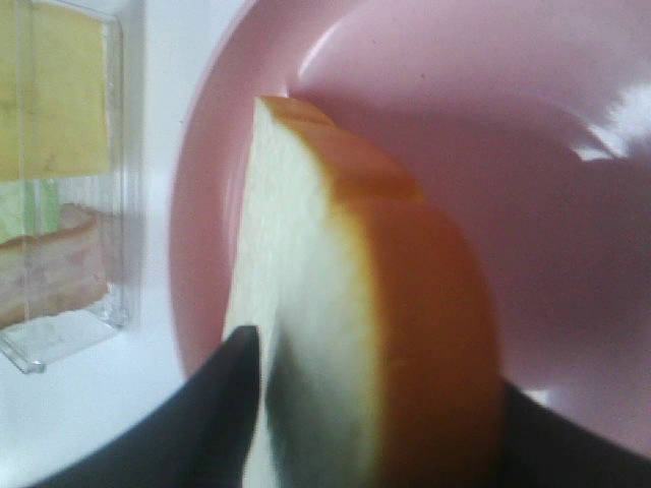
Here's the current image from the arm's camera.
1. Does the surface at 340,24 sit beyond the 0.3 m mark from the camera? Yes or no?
No
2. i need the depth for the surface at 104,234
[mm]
Around 279 mm
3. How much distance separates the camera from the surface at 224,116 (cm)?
Around 18.5 cm
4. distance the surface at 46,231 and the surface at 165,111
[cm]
Around 8.2 cm
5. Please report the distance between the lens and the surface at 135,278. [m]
Around 0.281 m
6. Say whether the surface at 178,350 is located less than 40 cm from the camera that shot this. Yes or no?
Yes
